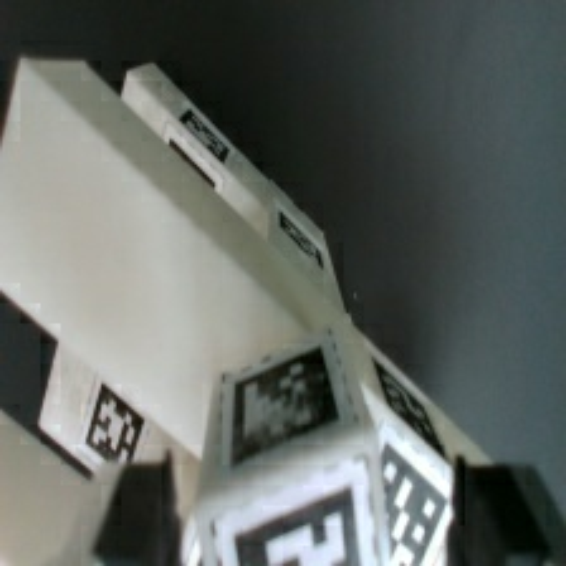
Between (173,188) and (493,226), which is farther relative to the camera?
(493,226)

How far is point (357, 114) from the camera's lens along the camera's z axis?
0.188 metres

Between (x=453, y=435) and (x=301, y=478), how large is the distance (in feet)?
0.216

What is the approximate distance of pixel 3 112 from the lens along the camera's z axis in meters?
0.182

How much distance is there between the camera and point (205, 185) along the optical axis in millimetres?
118

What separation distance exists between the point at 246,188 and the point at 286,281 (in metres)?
0.058

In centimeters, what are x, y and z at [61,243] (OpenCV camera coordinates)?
(-5.3, -0.5, 9.4)

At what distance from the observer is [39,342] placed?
200 mm

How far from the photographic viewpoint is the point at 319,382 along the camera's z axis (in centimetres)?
7.9

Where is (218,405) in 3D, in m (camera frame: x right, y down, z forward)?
(-0.015, 0.015, 0.084)

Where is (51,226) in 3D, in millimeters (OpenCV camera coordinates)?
(-55, -7, 93)

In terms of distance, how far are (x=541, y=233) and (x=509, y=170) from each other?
0.026 meters

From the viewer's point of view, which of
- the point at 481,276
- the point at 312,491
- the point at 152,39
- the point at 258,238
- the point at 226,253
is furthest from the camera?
the point at 481,276

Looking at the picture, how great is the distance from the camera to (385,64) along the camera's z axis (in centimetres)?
18.5

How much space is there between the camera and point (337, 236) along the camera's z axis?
0.197 metres

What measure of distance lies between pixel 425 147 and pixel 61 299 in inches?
6.24

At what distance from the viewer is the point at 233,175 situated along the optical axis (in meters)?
0.164

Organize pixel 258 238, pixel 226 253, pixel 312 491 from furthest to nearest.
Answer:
pixel 258 238 > pixel 226 253 > pixel 312 491

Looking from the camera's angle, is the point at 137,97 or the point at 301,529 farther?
the point at 137,97

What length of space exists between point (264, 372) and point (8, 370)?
0.178 metres

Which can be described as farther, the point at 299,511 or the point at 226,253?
the point at 226,253

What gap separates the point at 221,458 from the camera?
2.85 inches

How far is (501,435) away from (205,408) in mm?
183
